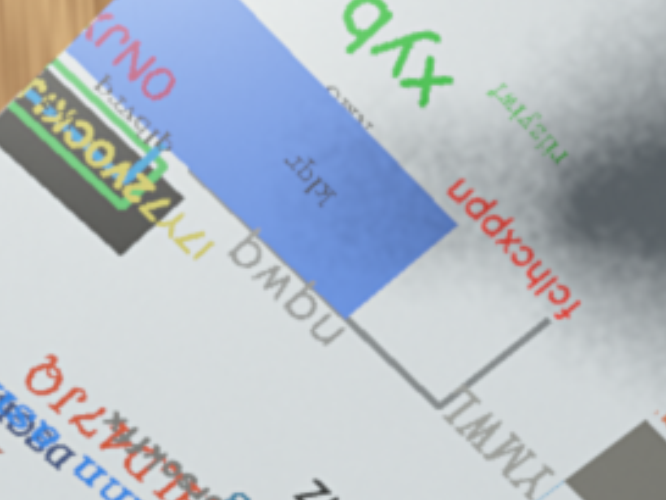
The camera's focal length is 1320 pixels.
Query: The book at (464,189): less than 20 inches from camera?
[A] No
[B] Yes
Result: B
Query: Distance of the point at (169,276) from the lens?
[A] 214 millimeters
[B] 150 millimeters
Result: A
